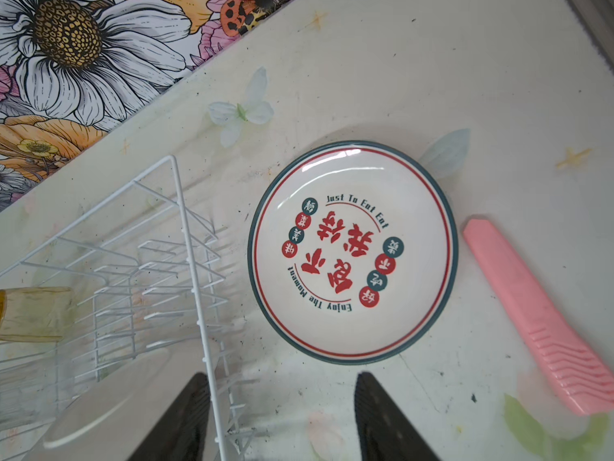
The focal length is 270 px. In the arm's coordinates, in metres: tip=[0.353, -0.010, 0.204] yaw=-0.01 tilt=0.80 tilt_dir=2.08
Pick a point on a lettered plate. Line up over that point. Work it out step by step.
Lettered plate: pixel (352, 252)
Where the gripper would land: (367, 327)
Gap right in the picture ≈ -0.011 m
Gap up in the picture ≈ 0.066 m
Picture right, in the arm's axes = (cos(yaw), sin(yaw)) = (cos(-0.01), sin(-0.01)) = (1.000, -0.010)
Picture up, in the arm's axes = (-sin(yaw), cos(yaw)) = (0.010, 1.000)
Move = gap right × picture right + gap up × picture up = -0.011 × (1.000, -0.010) + 0.066 × (0.010, 1.000) = (-0.010, 0.066) m
Target = tip + move = (0.353, -0.010) + (-0.010, 0.066) = (0.343, 0.056) m
Distance to move = √((-0.010)² + 0.066²) = 0.067 m
Lined up before moving (within 0.02 m)? 0.067 ≥ 0.02, so no
